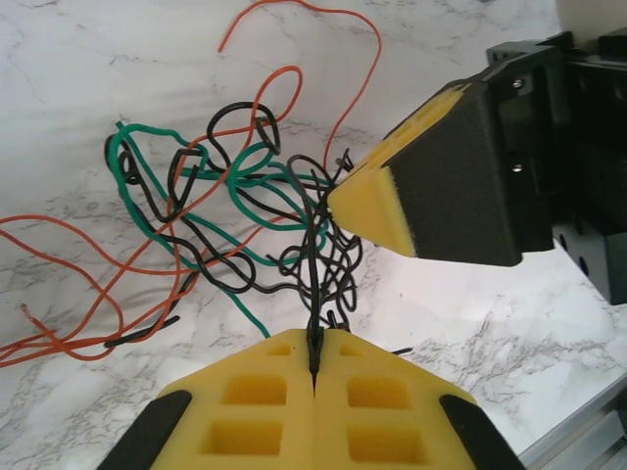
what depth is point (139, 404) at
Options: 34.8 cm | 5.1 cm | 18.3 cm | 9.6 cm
18.3 cm
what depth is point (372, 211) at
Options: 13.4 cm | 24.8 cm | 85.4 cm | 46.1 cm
13.4 cm
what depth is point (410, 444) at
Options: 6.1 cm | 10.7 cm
6.1 cm
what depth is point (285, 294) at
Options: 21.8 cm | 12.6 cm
21.8 cm
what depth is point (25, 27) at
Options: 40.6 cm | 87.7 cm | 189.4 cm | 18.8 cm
18.8 cm
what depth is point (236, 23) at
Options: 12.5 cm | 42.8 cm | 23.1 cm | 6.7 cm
23.1 cm
